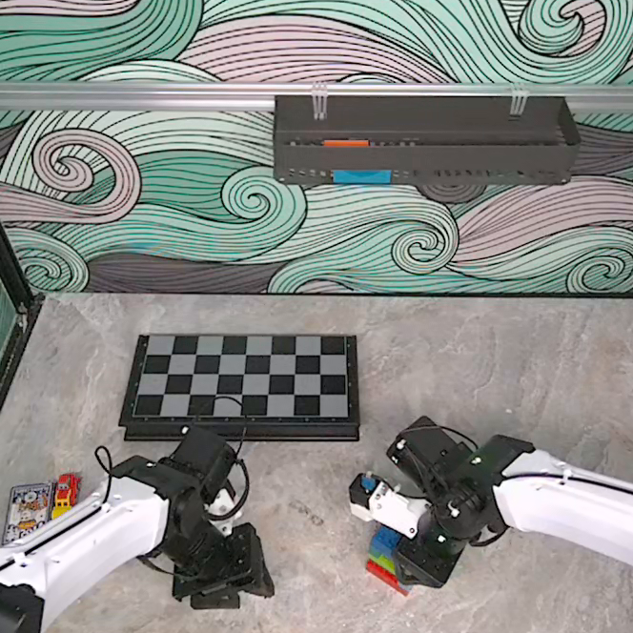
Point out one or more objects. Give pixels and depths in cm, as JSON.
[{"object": "black grey chessboard", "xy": [270, 387], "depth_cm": 106.2}]
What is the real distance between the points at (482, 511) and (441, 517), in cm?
9.5
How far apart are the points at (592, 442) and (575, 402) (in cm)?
7.5
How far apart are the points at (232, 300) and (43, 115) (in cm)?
41.8
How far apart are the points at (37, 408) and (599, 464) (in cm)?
85.7
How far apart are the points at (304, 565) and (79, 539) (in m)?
0.44
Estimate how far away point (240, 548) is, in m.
0.77
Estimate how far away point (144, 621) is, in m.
0.87
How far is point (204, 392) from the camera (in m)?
1.05
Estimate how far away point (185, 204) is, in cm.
114.1
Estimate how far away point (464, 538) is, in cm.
73.7
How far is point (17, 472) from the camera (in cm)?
101.4
